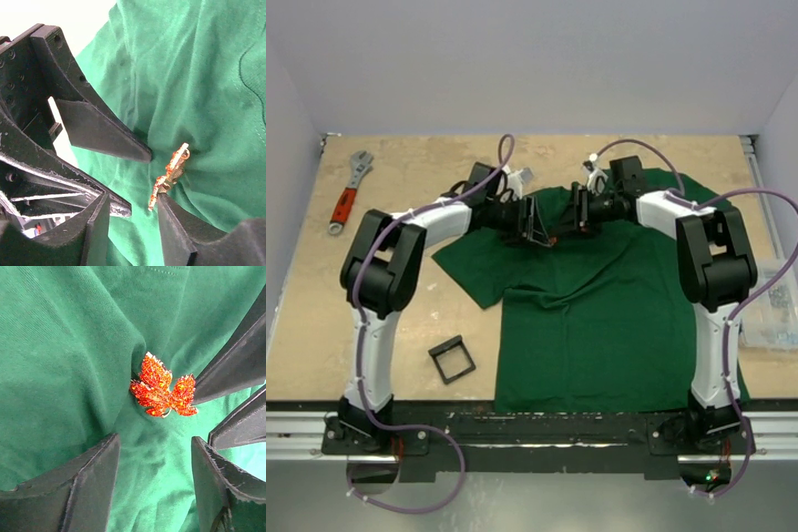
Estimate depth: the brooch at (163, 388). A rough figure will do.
15 cm
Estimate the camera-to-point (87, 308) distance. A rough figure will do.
13 cm
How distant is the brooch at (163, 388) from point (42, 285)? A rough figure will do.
8 cm
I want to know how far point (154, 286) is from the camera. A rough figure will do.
15 cm
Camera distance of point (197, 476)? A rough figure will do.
11 cm
